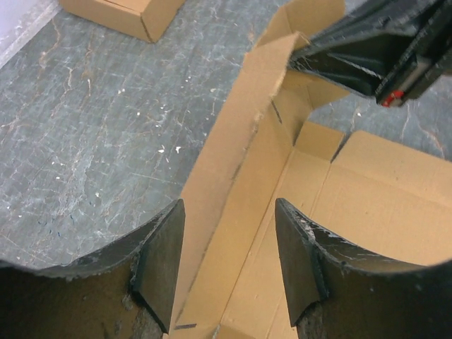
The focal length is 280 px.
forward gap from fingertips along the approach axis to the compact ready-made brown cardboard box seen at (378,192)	13.4 cm
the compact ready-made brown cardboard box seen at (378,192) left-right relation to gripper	Right
